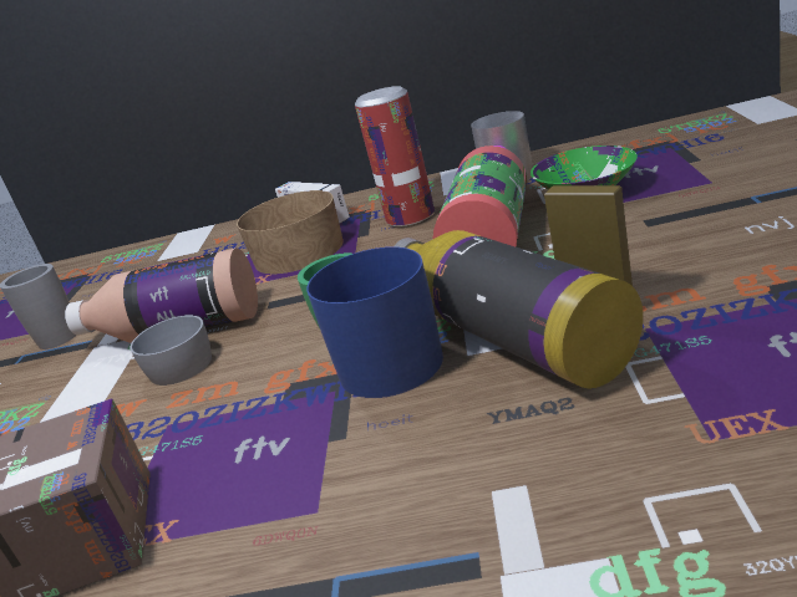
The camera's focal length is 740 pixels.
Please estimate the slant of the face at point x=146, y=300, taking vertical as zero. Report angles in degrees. approx. 28 deg
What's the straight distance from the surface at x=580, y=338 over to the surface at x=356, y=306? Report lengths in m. approx. 0.14 meters
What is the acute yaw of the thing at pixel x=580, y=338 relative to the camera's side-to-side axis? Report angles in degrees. approx. 57 deg
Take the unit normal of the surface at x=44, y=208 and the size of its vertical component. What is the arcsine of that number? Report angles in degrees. approx. 0 deg
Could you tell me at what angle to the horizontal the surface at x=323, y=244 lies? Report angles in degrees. approx. 86 deg
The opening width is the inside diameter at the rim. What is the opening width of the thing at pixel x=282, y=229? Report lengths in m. approx. 0.10 meters
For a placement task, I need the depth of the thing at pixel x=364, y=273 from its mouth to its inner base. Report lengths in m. approx. 0.07 meters
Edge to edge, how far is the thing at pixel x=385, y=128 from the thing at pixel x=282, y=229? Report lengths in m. approx. 0.05 meters
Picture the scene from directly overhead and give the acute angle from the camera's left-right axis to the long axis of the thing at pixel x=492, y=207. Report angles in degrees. approx. 78 deg
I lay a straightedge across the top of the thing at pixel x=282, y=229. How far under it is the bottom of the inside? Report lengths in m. approx. 0.05 meters
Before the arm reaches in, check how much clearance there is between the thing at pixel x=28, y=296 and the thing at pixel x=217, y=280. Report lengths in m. approx. 0.03 meters
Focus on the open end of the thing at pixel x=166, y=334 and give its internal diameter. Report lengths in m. approx. 0.06 meters
